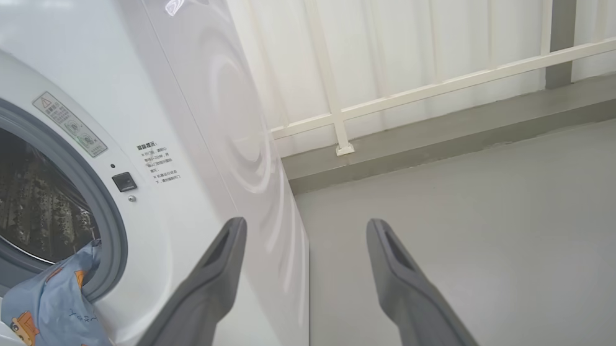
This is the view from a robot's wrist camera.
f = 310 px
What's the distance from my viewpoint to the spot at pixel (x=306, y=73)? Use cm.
roughly 124.6 cm
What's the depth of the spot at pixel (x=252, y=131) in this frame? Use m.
roughly 0.602 m
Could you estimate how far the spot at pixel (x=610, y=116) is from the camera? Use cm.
roughly 109.7 cm
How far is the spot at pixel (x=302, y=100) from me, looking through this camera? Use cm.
roughly 128.8 cm
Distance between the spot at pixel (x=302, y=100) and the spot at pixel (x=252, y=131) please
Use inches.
roughly 28.5 in
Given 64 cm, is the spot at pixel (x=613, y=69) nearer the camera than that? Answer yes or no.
no
